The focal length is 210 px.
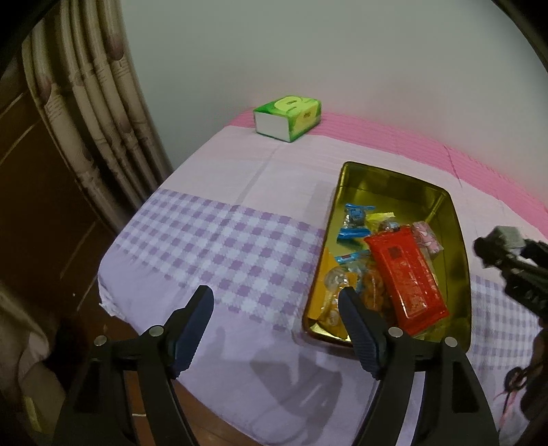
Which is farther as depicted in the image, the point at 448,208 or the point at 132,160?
the point at 132,160

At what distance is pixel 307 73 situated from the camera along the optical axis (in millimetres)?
424

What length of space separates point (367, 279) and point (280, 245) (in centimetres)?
11.0

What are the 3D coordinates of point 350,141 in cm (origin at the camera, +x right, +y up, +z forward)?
(16.1, 19.0, 39.7)

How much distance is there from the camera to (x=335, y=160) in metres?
0.35

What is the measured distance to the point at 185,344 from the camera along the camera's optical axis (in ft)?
0.23

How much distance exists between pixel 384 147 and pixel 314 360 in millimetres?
419

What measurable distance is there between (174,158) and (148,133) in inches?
7.40

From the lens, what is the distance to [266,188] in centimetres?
31.6

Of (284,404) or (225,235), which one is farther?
(225,235)

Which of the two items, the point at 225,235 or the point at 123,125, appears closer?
the point at 225,235

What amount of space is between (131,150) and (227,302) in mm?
856

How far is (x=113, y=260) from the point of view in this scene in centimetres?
25.7

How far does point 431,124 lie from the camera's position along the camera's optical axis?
14.72 inches

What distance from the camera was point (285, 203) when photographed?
294mm

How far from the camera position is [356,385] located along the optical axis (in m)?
0.15

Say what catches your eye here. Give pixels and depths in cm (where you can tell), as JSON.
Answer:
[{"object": "blue wrapped sweet", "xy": [353, 225], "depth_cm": 24.8}, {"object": "long red packet", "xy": [408, 274], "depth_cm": 16.7}, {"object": "pink wrapped sweet", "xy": [425, 237], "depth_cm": 20.7}, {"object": "green tissue box", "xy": [288, 116], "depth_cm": 35.7}, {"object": "patterned curtain", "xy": [85, 103]}, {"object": "gold tin tray", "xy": [401, 177], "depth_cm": 25.5}]

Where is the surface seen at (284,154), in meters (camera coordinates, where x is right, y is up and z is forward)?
(0.018, 0.142, 0.372)
